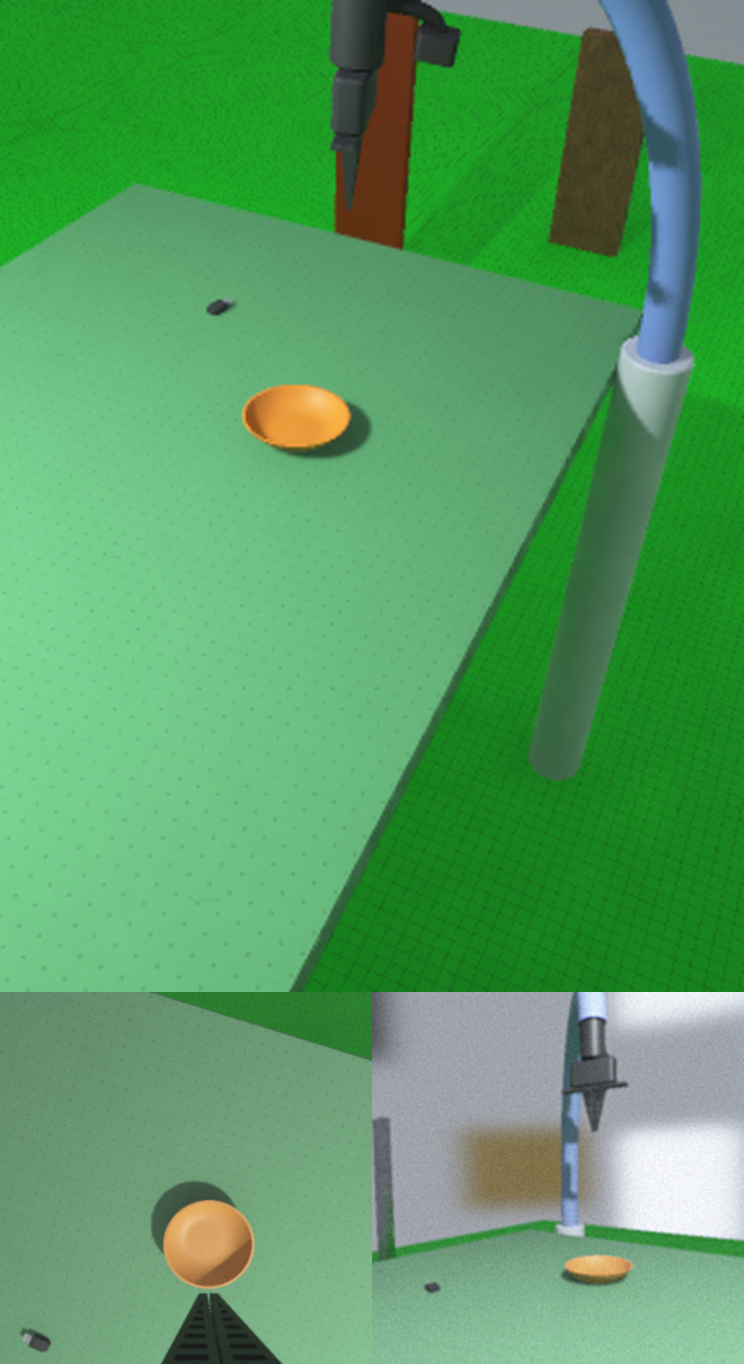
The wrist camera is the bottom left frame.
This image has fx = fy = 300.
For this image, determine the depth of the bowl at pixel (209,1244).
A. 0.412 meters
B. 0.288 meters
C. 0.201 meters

A

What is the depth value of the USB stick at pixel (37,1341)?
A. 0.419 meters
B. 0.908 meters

A

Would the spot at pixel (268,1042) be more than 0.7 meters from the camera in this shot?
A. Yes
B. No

B

